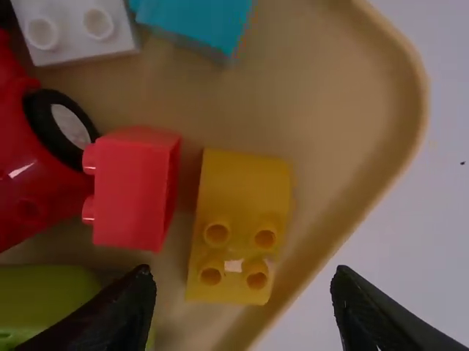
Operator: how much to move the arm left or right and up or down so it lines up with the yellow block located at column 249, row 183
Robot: Right: 0.1 inches and up: 1.1 inches.
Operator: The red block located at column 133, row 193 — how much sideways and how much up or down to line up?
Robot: Left: 1.2 inches and up: 1.3 inches.
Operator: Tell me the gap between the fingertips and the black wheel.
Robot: Approximately 2.9 inches.
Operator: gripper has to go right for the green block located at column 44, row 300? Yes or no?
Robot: No.
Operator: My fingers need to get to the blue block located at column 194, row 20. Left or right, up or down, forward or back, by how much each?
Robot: Left: 0.5 inches, up: 3.0 inches and forward: 0.6 inches.
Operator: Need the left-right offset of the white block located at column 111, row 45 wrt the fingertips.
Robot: Left: 1.6 inches.
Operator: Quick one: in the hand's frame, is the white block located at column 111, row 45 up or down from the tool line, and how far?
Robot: Up: 2.8 inches.
